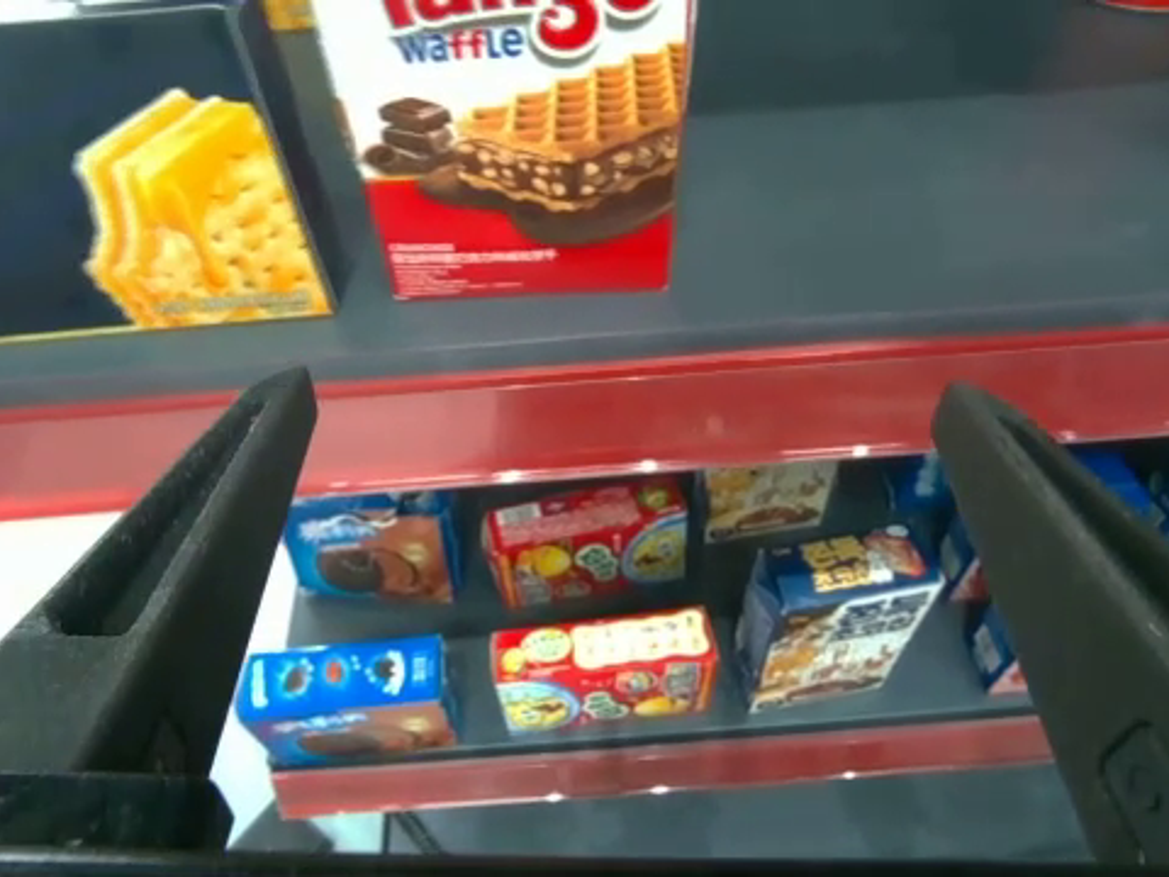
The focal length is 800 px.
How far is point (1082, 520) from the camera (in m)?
0.10
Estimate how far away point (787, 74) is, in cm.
34.8
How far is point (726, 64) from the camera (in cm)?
35.4
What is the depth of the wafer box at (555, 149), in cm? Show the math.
Physical size ~ 9.3 cm
Opposite edges: (351, 149), (678, 149)
Size in pixels = 678 - 351 = 327 px
Distance = focal length * physical size / size in pixels = 800 * 9.3 / 327 = 22.8 cm
